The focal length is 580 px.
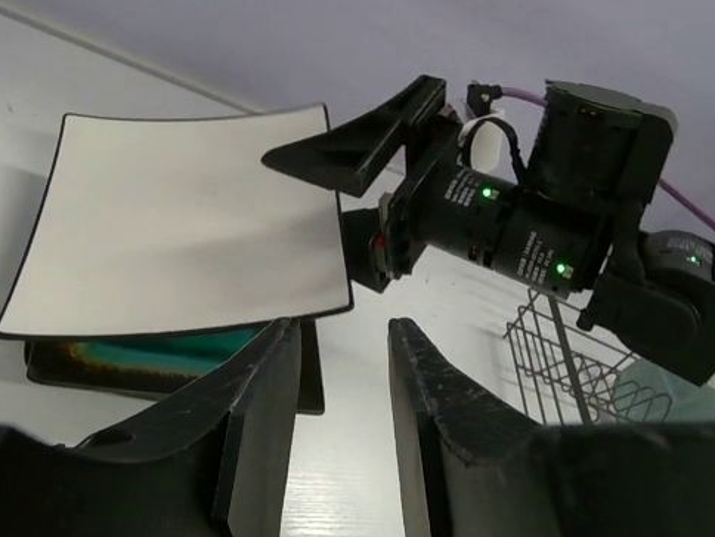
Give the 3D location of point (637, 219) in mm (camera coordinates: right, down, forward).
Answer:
(143, -25, 292)

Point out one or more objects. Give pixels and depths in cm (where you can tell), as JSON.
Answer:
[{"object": "white plate", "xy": [183, 219], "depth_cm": 40.4}, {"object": "rack", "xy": [553, 345], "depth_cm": 73.8}, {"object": "teal plate", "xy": [169, 345]}]

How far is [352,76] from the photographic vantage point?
73.0cm

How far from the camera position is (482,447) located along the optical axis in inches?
2.62

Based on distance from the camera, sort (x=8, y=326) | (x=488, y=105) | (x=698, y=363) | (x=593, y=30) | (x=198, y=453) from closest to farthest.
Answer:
1. (x=198, y=453)
2. (x=698, y=363)
3. (x=8, y=326)
4. (x=488, y=105)
5. (x=593, y=30)

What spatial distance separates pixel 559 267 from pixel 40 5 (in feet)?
2.003

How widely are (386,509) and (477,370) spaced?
217mm

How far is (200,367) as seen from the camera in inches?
16.32

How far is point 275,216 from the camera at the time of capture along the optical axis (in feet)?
1.353

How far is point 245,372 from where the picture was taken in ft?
0.340

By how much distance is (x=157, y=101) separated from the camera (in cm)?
62.6

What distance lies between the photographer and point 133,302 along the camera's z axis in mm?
361

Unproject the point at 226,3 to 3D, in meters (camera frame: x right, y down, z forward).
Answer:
(-0.146, -0.296, 0.642)

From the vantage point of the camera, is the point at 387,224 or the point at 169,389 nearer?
the point at 387,224

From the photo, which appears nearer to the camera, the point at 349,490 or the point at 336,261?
the point at 336,261

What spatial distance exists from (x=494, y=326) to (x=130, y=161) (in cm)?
45.4

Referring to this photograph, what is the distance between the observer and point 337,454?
468 mm

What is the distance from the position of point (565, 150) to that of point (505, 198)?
0.154 feet
